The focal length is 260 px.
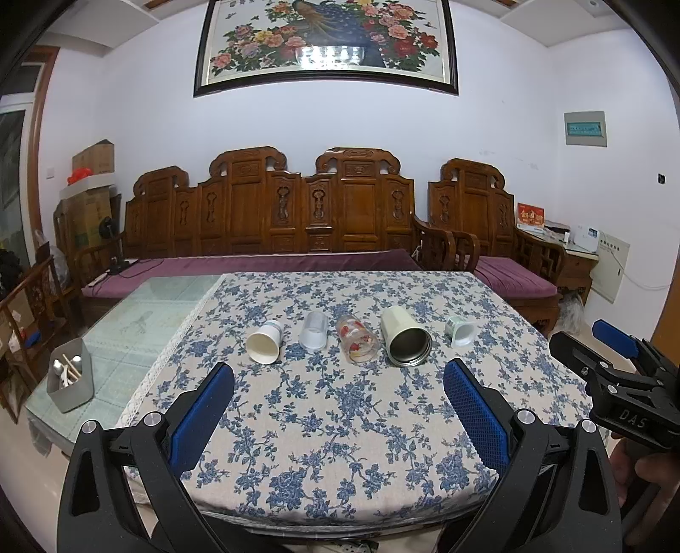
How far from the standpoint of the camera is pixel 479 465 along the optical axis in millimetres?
280

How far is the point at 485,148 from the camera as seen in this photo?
1445mm

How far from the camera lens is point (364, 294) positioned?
0.803 m

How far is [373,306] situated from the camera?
733mm

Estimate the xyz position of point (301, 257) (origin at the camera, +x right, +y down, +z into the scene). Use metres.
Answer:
(-0.219, -0.183, 1.475)

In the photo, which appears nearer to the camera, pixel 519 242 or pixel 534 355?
pixel 534 355

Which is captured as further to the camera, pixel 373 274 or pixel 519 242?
pixel 519 242

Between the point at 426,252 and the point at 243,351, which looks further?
the point at 426,252

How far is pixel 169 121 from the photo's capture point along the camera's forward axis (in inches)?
50.88

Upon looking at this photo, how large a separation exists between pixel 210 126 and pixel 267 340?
164.3 cm

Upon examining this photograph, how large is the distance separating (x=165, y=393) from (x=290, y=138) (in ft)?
5.081

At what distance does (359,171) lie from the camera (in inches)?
58.97

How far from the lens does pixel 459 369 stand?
0.102 m

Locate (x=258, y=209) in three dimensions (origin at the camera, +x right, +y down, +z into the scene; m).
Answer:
(-0.506, -0.496, 1.523)

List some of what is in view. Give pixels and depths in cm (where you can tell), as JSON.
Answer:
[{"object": "carved wooden sofa", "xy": [298, 221], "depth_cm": 154.8}, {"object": "white paper cup", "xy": [266, 343], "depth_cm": 49.0}, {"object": "cream metal tumbler", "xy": [405, 337], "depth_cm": 51.5}, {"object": "small white cup", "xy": [460, 332], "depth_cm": 54.4}, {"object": "clear plastic cup", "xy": [313, 331]}, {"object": "flowered tablecloth", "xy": [340, 426], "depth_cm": 37.2}]

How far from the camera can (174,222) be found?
1507 mm

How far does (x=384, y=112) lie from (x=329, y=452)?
1748 millimetres

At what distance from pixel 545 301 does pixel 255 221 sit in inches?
69.82
